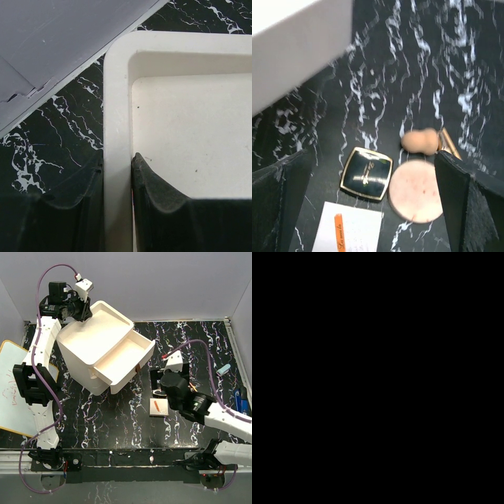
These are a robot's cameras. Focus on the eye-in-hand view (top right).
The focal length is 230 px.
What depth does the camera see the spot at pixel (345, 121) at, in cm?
36.4 cm

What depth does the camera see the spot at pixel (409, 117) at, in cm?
37.8 cm

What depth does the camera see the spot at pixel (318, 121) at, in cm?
36.0 cm

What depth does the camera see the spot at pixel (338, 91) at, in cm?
38.4 cm

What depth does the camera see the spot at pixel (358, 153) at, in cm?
32.6 cm

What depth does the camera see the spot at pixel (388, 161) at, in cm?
32.5 cm

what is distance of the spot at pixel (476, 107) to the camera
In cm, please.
39.9 cm

